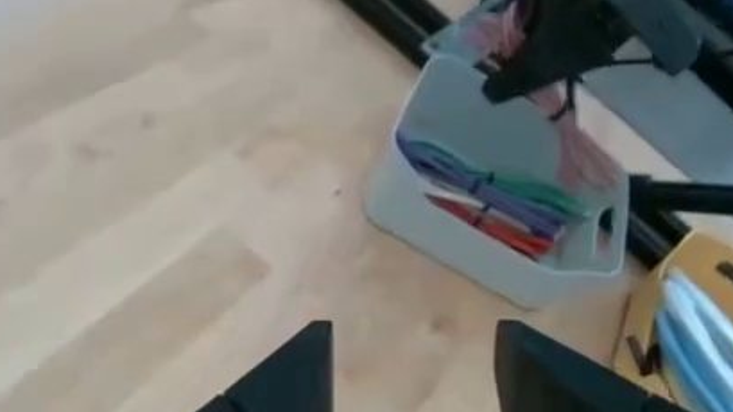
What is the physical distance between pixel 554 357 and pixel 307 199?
14.80 inches

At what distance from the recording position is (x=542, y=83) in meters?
0.368

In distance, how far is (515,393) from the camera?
9.4 cm

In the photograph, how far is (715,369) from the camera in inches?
15.61

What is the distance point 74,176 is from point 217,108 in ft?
0.415

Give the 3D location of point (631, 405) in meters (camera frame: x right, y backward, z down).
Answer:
(0.033, -0.071, 0.025)

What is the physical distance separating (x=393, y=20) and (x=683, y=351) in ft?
1.324

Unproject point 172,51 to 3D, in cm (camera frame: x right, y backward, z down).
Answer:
(-16.1, -48.6, -12.8)

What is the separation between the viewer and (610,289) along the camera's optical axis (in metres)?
0.531

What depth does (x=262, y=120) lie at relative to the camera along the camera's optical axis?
0.482m

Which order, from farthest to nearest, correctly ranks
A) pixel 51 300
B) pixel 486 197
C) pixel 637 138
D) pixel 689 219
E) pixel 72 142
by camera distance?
pixel 637 138 → pixel 689 219 → pixel 486 197 → pixel 72 142 → pixel 51 300

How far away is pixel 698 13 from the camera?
787mm

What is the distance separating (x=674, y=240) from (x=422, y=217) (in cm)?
29.8

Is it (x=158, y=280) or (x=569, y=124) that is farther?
(x=569, y=124)

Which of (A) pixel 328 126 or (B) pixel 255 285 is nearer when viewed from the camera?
(B) pixel 255 285

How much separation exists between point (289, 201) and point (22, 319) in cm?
19.6

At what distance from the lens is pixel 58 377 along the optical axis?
12.49 inches

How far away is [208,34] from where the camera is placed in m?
0.513

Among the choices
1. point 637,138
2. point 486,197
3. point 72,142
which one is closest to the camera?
point 72,142

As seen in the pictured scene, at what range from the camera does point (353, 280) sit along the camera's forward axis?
429 millimetres

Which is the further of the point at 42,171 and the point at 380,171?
the point at 380,171

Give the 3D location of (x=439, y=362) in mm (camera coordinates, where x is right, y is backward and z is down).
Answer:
(53, -418, 114)

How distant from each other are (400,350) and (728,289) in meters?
0.315
